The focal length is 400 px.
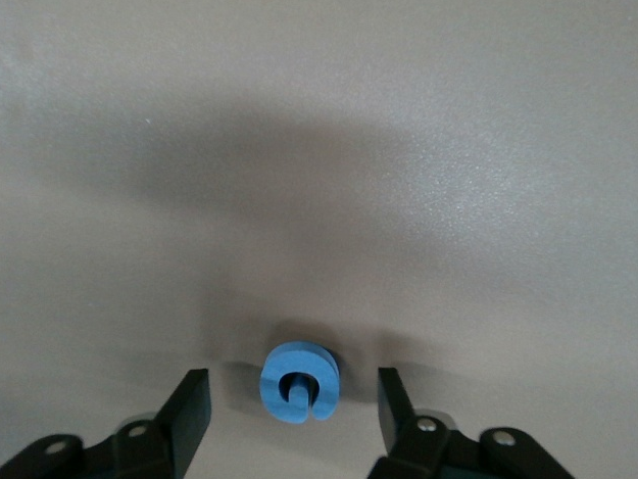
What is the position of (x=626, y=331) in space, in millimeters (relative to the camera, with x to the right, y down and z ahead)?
(115, 34, 146)

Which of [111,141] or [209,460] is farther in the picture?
[209,460]

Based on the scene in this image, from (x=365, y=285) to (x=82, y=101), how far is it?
12.3 centimetres

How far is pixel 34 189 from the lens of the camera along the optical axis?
5.83 inches

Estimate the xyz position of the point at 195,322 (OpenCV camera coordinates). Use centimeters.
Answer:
(-4.8, 3.2, 15.4)

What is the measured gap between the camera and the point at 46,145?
0.145 metres

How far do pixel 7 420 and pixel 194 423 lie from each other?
9.6cm

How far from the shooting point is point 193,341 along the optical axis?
0.156 meters

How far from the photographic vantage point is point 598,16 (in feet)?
0.421

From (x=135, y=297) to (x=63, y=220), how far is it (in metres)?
0.040

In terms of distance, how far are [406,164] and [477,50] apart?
0.044 m

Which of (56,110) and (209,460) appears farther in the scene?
(209,460)

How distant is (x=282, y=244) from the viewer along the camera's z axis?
0.483 feet

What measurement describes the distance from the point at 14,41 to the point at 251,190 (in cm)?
9.8

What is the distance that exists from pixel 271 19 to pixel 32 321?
14.9 centimetres

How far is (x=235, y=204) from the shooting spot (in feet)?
0.477

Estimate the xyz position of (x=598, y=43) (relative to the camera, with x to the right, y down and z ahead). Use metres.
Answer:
(0.093, -0.065, 0.130)

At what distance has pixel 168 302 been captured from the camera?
0.153 metres

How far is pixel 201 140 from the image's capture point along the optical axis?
14.2 cm

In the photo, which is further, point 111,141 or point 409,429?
point 111,141

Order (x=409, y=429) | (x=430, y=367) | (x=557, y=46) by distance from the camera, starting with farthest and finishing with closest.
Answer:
1. (x=430, y=367)
2. (x=557, y=46)
3. (x=409, y=429)

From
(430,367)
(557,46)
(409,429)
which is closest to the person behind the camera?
(409,429)

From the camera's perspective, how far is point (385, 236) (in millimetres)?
145
